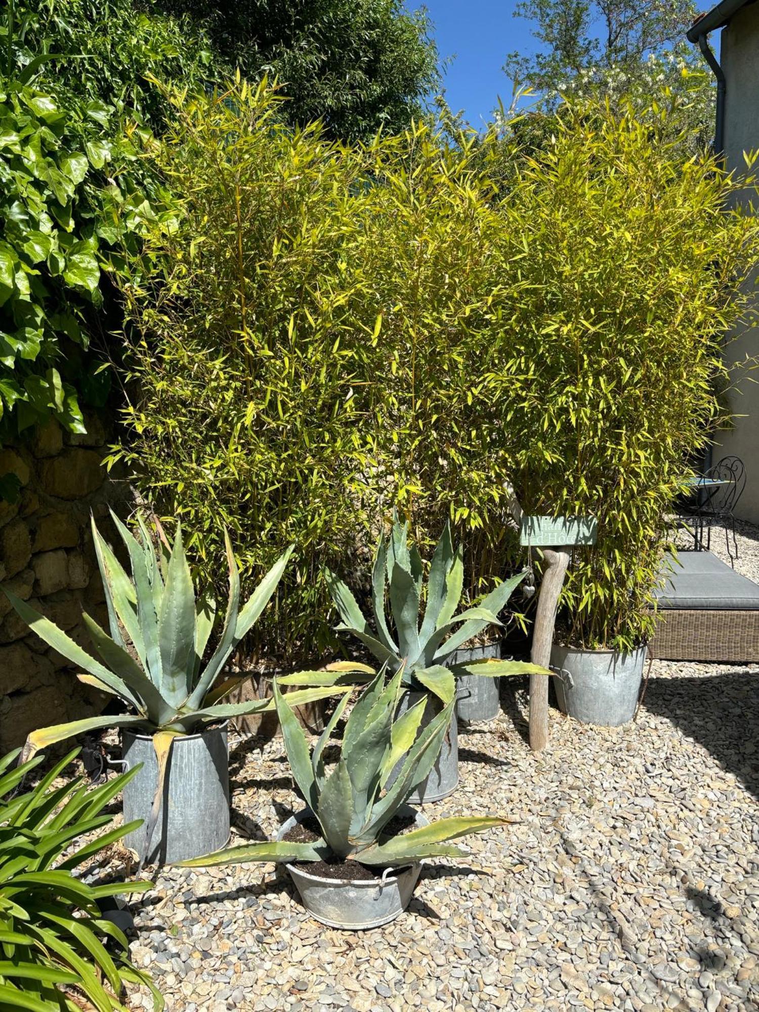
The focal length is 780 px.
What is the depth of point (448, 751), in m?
2.668
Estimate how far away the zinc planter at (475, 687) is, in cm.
328.1
